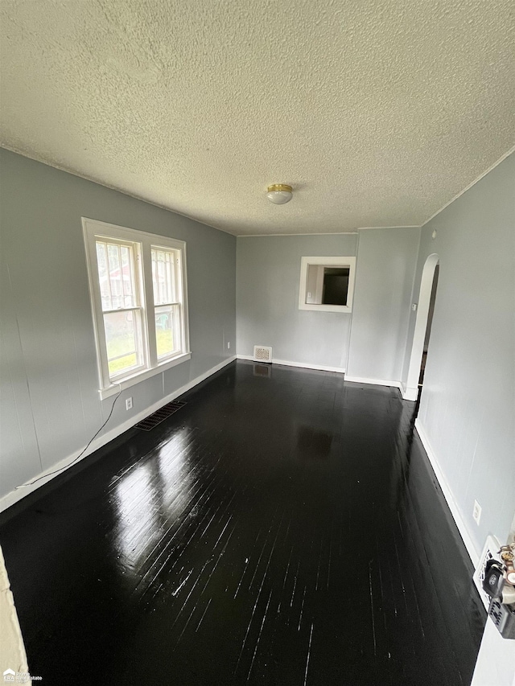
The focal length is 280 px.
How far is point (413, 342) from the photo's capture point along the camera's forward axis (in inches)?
152

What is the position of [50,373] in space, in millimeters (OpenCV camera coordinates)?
(-1606, 237, 2188)

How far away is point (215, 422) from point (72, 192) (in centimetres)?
252

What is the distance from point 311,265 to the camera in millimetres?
4945

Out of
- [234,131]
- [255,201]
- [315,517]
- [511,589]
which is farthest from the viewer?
[255,201]

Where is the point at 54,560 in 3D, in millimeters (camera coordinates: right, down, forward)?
(-1170, 1251, 1625)

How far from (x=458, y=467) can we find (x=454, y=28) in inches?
91.6

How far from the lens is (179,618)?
4.45ft

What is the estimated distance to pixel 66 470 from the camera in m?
2.36

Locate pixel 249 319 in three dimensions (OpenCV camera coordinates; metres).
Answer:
(-0.16, -0.45, 5.49)

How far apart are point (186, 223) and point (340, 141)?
2.57 meters

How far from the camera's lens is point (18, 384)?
197cm

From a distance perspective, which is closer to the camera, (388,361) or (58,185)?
(58,185)

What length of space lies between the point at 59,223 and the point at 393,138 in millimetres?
2350

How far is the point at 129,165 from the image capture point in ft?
6.63

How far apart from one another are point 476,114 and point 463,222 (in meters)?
1.19

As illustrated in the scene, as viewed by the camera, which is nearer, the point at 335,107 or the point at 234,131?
the point at 335,107

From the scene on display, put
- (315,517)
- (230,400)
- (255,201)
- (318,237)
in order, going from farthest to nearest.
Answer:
(318,237)
(230,400)
(255,201)
(315,517)

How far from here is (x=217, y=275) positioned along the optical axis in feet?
15.3

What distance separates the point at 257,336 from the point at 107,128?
4.20m

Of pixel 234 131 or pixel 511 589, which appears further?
pixel 234 131

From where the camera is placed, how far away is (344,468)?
2490 millimetres

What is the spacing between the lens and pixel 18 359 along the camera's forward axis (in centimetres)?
197
